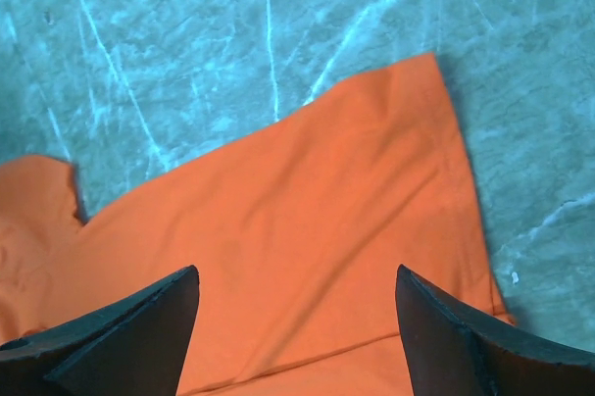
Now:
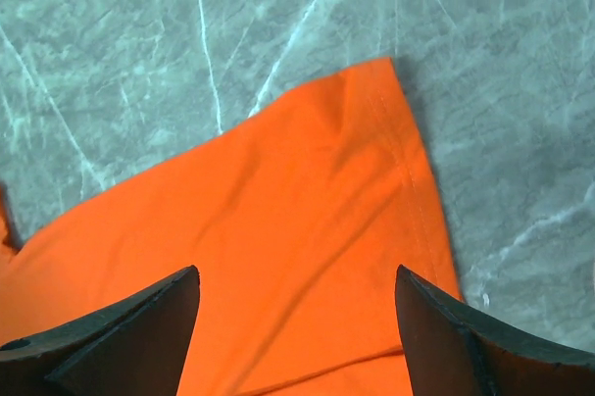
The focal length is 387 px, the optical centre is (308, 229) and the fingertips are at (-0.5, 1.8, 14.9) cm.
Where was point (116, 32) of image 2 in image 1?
[193, 35]
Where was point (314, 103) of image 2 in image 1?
[363, 92]
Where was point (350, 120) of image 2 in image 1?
[394, 107]
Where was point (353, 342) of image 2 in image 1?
[387, 317]
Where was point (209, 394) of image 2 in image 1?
[244, 366]
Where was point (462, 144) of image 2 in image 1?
[495, 131]
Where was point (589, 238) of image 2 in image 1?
out of view
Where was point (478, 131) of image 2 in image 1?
[511, 120]
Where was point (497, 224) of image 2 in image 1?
[527, 206]
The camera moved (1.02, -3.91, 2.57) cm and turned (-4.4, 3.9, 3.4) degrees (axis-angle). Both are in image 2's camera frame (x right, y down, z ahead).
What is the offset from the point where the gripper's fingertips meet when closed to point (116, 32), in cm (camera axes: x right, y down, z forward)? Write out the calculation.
Same point in image 1: (193, 35)
Lens distortion: small
Without the rotation = (193, 35) rotated by (4.4, -3.9, -3.4) degrees = (145, -1)
Parallax in y = -1 - 32 = -33 px
Pixels from centre = -1 - 229 = -230 px
Depth = (focal length × move down - pixels from centre × move ahead) / parallax = (387 × (-3.91) - (-230) × 2.57) / (-33) = (-1513.17 - (-591.1)) / (-33) = -922.07 / (-33) = 27.9 cm
Right of the camera ≈ -14.1 cm
Down from the camera ≈ -14.4 cm
Offset = (right, down, depth) - fingertips = (-14.1, -14.4, 27.9) - (-0.5, 1.8, 14.9) = (-13.6, -16.2, 13.0) cm
Would the fingertips close on that exact spot? no
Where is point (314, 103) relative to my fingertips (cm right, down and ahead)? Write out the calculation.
Same point in image 1: (363, 92)
Lens distortion: small
Without the rotation = (363, 92) rotated by (4.4, -3.9, -3.4) degrees = (328, 56)
Parallax in y = 56 - 103 = -47 px
Pixels from centre = 56 - 229 = -173 px
Depth = (focal length × move down - pixels from centre × move ahead) / parallax = (387 × (-3.91) - (-173) × 2.57) / (-47) = (-1513.17 - (-444.61)) / (-47) = -1068.56 / (-47) = 22.7 cm
Right of the camera = (x - centre x) × depth / focal length = (314 - 308) × 22.7 / 387 = 0.4 cm
Down from the camera = (y - centre y) × depth / focal length = (103 - 229) × 22.7 / 387 = -7.4 cm
Offset = (right, down, depth) - fingertips = (0.4, -7.4, 22.7) - (-0.5, 1.8, 14.9) = (0.9, -9.2, 7.8) cm
Would the fingertips close on that exact spot? no
